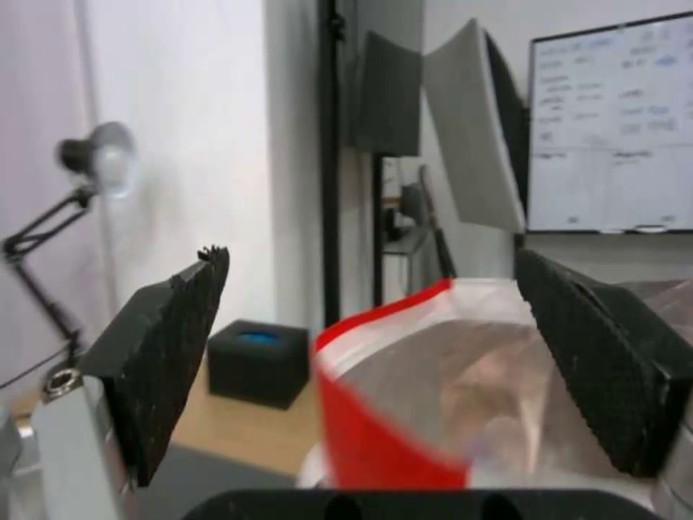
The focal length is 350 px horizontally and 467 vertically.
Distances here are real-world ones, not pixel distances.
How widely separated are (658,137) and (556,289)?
285.3 cm

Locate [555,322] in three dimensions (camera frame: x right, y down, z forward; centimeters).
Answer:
(6.3, 1.4, 10.6)

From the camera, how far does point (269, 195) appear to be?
807mm

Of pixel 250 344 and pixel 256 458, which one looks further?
pixel 250 344

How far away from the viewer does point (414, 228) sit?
7.903 ft

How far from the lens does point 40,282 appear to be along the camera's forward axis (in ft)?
3.37

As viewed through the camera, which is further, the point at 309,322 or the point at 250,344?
the point at 309,322

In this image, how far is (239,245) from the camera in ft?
2.79

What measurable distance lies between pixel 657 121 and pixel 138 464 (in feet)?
9.69

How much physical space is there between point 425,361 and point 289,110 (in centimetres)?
67.6

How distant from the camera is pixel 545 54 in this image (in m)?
2.27

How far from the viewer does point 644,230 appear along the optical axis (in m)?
2.24

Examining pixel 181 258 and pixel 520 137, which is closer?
pixel 181 258

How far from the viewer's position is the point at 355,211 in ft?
3.79

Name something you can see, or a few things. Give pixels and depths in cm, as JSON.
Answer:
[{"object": "bag", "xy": [441, 368], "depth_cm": 31.4}]

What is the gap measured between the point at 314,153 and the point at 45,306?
0.70m

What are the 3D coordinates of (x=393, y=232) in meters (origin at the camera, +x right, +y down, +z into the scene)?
(0.268, -0.119, 2.049)

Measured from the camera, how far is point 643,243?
2341 millimetres
